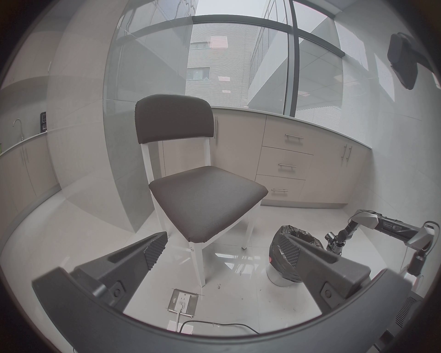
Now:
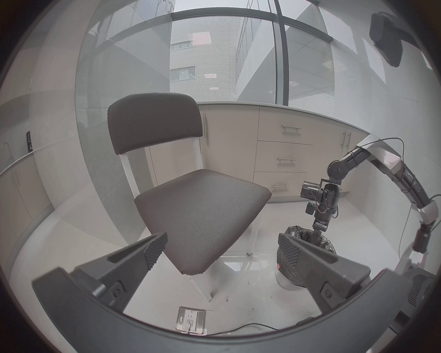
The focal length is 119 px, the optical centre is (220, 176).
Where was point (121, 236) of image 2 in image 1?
[128, 220]
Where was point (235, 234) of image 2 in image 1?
[233, 216]
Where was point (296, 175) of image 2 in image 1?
[296, 182]
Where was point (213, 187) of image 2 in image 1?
[219, 180]
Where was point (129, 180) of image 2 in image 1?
[146, 166]
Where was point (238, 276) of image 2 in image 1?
[231, 267]
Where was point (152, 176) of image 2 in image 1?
[161, 167]
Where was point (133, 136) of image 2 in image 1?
[155, 130]
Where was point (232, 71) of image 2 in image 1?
[245, 76]
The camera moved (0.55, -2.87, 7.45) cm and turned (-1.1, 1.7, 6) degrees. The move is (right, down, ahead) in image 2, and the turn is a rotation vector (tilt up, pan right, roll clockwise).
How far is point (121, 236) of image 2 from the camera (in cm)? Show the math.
Same point in image 1: (128, 220)
Lens distortion: too large to triangulate
Depth by eye ≈ 51.0 cm
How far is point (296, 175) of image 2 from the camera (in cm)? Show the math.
Same point in image 1: (296, 182)
Lens distortion: too large to triangulate
Depth by eye ≈ 84.6 cm
